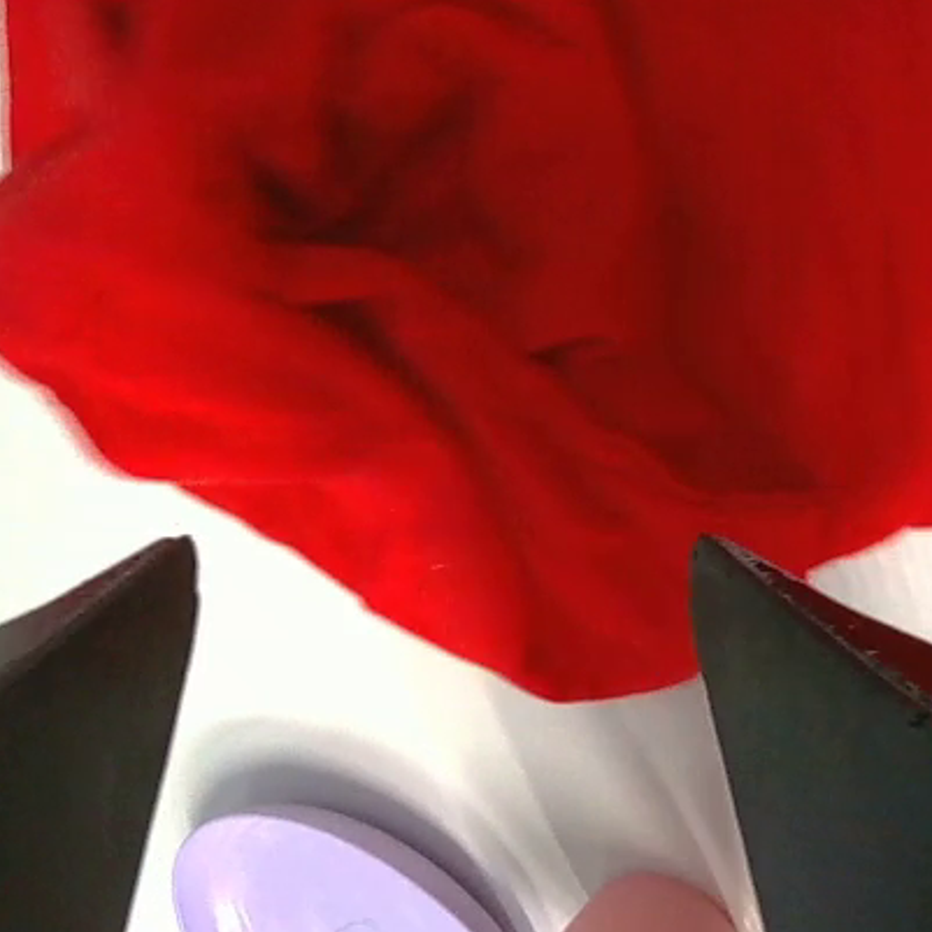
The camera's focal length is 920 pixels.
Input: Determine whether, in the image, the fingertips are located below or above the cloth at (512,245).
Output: In the image, the fingertips are below the cloth at (512,245).
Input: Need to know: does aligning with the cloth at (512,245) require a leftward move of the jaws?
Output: No
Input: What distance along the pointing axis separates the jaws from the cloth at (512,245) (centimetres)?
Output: The cloth at (512,245) is 9.5 centimetres ahead.
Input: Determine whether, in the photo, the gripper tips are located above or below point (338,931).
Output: In the photo, the gripper tips are above point (338,931).
